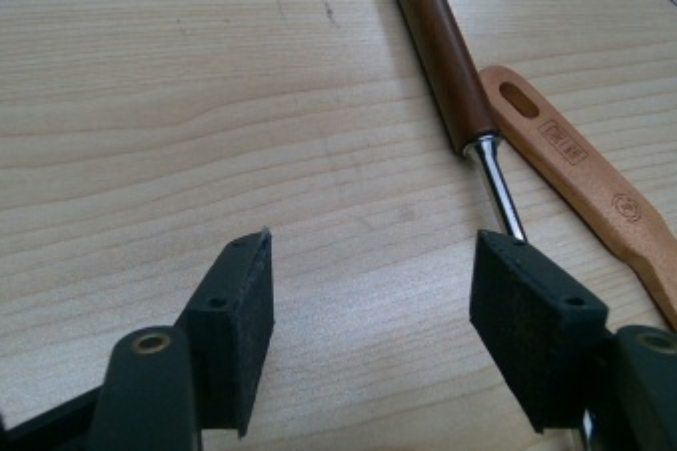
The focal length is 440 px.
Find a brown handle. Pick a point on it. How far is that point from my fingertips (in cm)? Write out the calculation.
Where the fingertips would meet: at (365, 268), depth: about 11.4 cm
Brown handle: at (434, 30), depth: about 17.6 cm
Ahead = object depth - fingertip depth = 17.6 - 11.4 = 6.2 cm
Right of the fingertips: about 3.4 cm
Down from the fingertips: about -9.3 cm
Total distance = sqrt(ahead^2 + right^2 + down^2) = sqrt(6.2^2 + 3.4^2 + (-9.3)^2) = 11.7 cm
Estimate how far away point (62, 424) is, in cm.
6.2
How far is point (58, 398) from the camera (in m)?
0.114
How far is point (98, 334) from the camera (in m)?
0.122
